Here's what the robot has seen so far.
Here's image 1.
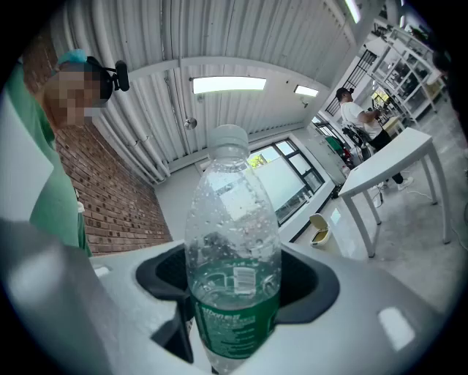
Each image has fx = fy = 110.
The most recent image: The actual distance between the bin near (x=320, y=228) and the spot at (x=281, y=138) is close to 3.42 meters.
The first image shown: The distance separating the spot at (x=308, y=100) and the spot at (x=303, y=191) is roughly 3.18 meters.
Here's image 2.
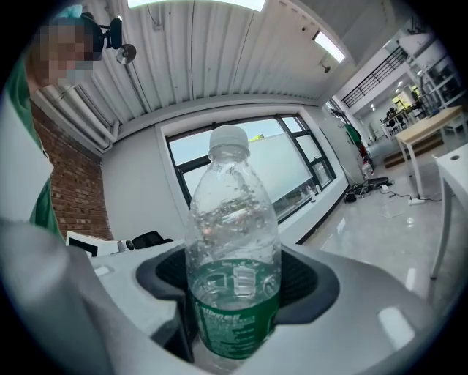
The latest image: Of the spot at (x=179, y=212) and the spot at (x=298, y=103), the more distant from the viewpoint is the spot at (x=298, y=103).
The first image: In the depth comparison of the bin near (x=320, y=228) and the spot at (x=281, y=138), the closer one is the bin near (x=320, y=228).
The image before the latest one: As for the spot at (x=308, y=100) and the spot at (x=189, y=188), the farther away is the spot at (x=308, y=100).
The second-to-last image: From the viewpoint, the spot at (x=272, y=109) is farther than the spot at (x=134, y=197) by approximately 1.37 meters.
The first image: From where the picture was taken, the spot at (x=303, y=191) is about 3.06 meters away.
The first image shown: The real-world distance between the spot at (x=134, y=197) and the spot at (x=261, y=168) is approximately 2.94 meters.
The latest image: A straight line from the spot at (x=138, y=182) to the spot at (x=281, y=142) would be 2.74 meters long.
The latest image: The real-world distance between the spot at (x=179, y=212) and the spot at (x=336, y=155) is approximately 3.59 meters.
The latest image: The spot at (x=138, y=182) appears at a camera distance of 1.18 meters.
